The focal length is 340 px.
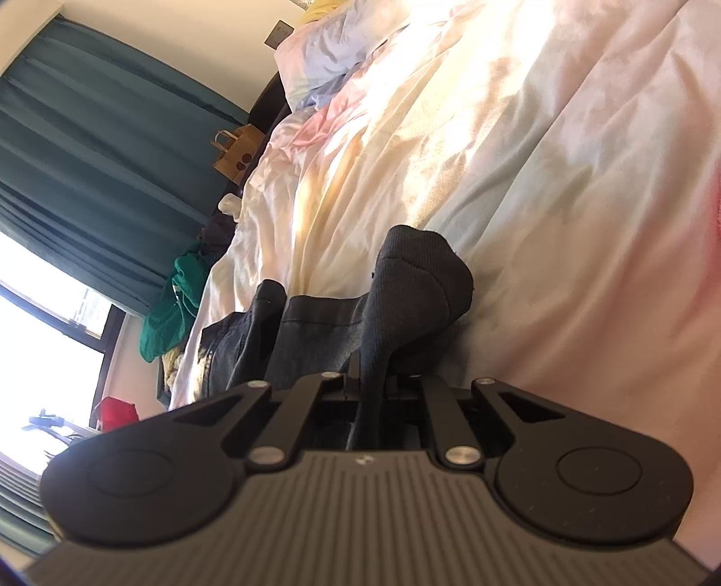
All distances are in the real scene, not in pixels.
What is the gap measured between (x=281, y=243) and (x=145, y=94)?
1.76 meters

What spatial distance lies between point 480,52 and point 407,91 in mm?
115

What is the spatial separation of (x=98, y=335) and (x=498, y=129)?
1971 millimetres

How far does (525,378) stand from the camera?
124 millimetres

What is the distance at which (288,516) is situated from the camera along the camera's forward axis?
4.1cm

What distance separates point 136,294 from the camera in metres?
1.35

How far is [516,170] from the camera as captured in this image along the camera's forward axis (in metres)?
0.19

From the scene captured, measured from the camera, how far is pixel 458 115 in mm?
251

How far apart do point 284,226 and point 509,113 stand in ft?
1.17

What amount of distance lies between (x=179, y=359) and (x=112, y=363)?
520 millimetres

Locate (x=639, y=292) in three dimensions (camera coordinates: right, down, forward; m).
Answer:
(0.105, 0.005, 0.098)

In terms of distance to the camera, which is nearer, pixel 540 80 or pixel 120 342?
pixel 540 80

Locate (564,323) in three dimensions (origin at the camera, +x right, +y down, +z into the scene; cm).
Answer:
(8.1, 1.8, 12.0)

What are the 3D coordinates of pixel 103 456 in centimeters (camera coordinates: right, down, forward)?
(-5.2, 3.5, 4.4)

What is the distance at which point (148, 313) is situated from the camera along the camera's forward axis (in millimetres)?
1373

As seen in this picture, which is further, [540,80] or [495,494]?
[540,80]

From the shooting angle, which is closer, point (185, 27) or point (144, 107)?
point (185, 27)

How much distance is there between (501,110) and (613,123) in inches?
3.81

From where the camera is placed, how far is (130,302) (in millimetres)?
1325

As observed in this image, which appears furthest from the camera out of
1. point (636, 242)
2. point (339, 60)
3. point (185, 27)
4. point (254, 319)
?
point (185, 27)

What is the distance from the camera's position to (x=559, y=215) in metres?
0.14

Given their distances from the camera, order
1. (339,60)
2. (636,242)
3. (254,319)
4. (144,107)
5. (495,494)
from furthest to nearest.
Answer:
(144,107)
(339,60)
(254,319)
(636,242)
(495,494)

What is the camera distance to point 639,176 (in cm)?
10.9
